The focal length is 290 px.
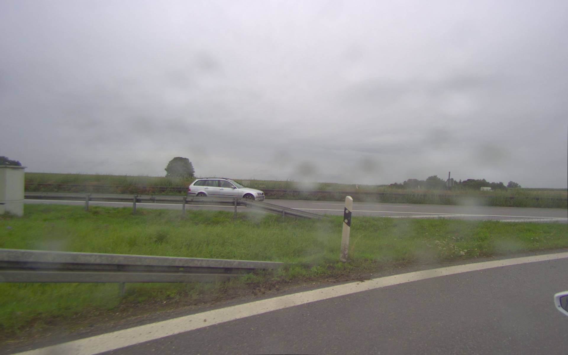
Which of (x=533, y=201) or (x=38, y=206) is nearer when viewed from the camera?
(x=38, y=206)

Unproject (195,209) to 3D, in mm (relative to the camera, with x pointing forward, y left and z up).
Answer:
(11452, 3556, -1104)

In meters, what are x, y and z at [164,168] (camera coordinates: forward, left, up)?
(67.88, 28.44, 2.52)

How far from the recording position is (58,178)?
26.4m

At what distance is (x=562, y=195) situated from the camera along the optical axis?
21.5 meters

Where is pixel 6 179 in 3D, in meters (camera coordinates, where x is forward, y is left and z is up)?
(9.70, 9.31, 0.02)

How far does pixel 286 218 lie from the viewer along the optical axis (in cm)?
1040

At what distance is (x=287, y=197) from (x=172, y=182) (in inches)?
356

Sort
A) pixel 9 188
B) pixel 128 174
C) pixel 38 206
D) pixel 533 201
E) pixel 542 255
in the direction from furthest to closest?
pixel 128 174 → pixel 533 201 → pixel 38 206 → pixel 9 188 → pixel 542 255

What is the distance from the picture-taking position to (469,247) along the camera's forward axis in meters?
6.09

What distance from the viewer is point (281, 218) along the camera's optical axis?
10.5 meters

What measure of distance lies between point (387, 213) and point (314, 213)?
3679 mm

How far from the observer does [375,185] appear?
969 inches

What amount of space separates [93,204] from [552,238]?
15365 millimetres

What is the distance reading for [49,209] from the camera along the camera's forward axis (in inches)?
433

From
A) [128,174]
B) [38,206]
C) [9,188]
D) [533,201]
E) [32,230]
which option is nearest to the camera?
[32,230]

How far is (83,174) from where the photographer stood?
2663 centimetres

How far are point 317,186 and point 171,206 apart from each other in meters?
14.4

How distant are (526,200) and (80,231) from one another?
26770 mm

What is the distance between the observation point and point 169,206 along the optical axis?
11.9 m

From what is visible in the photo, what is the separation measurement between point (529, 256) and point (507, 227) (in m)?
4.49

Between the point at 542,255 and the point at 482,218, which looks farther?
the point at 482,218

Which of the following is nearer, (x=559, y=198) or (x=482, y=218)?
(x=482, y=218)
